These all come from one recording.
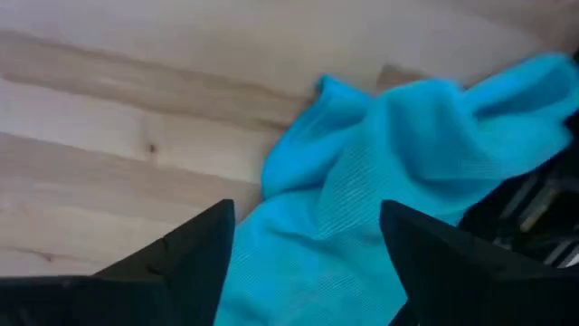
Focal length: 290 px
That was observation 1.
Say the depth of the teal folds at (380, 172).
141 millimeters
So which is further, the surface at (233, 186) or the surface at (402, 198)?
the surface at (233, 186)
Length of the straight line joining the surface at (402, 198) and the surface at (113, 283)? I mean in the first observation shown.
128 millimeters
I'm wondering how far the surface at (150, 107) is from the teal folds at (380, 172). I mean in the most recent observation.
123 millimeters
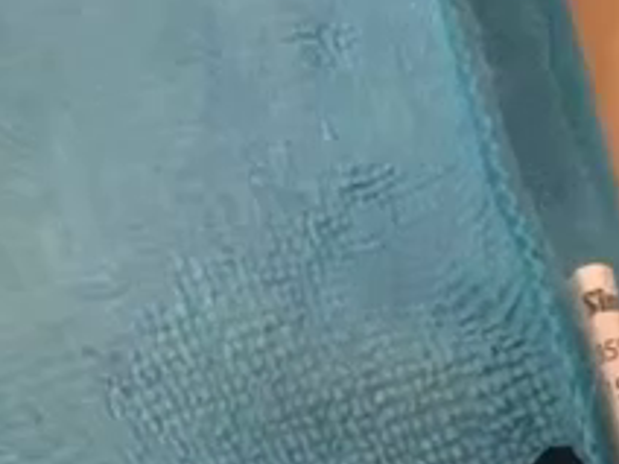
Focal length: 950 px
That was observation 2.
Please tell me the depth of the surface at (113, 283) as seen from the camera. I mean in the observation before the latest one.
42 millimeters
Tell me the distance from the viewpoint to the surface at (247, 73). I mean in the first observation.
149 millimeters
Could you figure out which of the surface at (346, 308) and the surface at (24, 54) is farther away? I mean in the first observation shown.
the surface at (346, 308)
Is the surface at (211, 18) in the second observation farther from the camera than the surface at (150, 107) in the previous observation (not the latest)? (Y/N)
N
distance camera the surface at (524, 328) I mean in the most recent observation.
119 millimeters
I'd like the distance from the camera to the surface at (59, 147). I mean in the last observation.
131 millimeters
